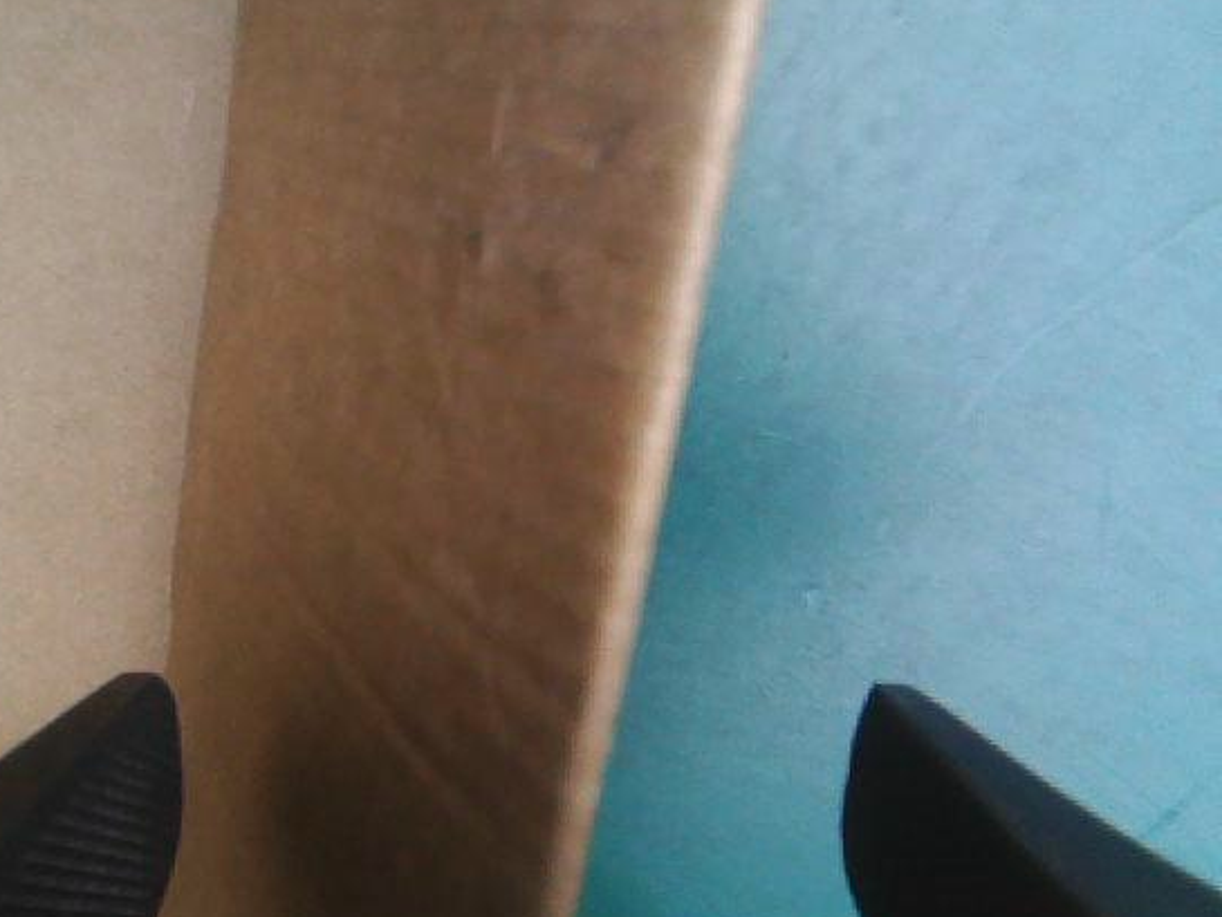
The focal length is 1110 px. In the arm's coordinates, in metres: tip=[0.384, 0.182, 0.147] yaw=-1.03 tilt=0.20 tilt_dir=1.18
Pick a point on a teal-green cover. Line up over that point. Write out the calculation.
Teal-green cover: at (954, 317)
Where the gripper would land: (556, 575)
Offset right in the picture ~ 0.061 m
Offset up in the picture ~ 0.045 m
Picture right, in the arm's axes = (cos(yaw), sin(yaw)) = (cos(-1.03), sin(-1.03)) = (0.515, -0.857)
Picture up, in the arm's axes = (-sin(yaw), cos(yaw)) = (0.857, 0.515)
Move = offset right * picture right + offset up * picture up = 0.061 * (0.515, -0.857) + 0.045 * (0.857, 0.515) = (0.070, -0.029) m
Goal = tip + move = (0.384, 0.182) + (0.070, -0.029) = (0.454, 0.153) m
Distance to move = sqrt(0.070**2 + (-0.029)**2) = 0.076 m
Lined up to begin with (within 0.02 m)? 0.076 >= 0.02, so no
